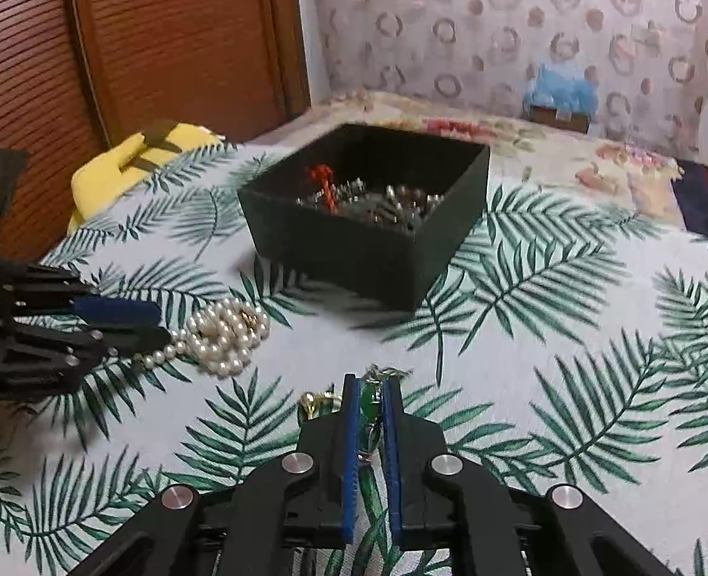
### Would you say pixel column 631, row 285 sits under 14 centimetres away from the camera? (yes/no)
No.

### Which of these is closer to the viewer: pixel column 97, row 95 or pixel column 244, row 132?
pixel column 97, row 95

### How far off is pixel column 303, row 182 from whoever took this picture in cm?
28.9

### Depth of pixel column 436, row 36 from the viewer in cm?
172.1

### Can you tell how far pixel column 231, row 98 is from the camera in cm?
112.4

### Pixel column 476, row 256 is how far from the camera in cm?
25.1

### Estimate the real-world distance between pixel column 631, row 285 and pixel column 231, row 98. Give it in cm.
125.4

